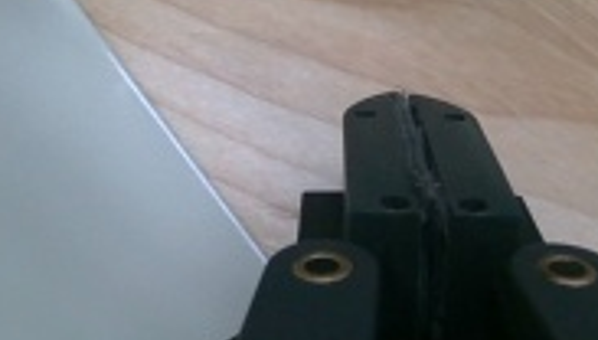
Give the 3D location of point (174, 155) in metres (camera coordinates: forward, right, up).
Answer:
(0.115, -0.020, 0.002)

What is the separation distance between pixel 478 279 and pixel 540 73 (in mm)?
67

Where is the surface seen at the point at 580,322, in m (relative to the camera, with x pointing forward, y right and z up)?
(0.060, 0.024, -0.013)

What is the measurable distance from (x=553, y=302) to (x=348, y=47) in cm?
7.4

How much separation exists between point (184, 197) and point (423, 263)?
0.048 meters

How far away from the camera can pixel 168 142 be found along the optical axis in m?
0.116

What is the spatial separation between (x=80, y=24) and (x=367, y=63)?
5.1cm

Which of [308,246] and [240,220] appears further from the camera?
[240,220]

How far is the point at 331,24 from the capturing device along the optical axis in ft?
0.423

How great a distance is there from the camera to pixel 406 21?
130 millimetres

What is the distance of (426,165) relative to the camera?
0.275 ft

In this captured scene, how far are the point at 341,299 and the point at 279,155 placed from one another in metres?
0.054

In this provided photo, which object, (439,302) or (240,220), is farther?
(240,220)

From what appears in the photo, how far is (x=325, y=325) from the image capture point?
0.061 meters

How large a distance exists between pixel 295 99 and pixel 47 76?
4.2cm

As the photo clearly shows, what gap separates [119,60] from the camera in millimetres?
123

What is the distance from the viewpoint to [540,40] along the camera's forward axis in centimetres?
13.0

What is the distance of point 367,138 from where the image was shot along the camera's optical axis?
0.288 feet

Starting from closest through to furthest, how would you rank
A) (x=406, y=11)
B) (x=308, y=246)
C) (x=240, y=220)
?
1. (x=308, y=246)
2. (x=240, y=220)
3. (x=406, y=11)

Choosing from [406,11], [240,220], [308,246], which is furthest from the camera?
[406,11]

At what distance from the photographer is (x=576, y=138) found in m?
0.120

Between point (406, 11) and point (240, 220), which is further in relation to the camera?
point (406, 11)

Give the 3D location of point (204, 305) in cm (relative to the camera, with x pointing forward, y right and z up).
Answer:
(10.4, -1.3, -1.9)
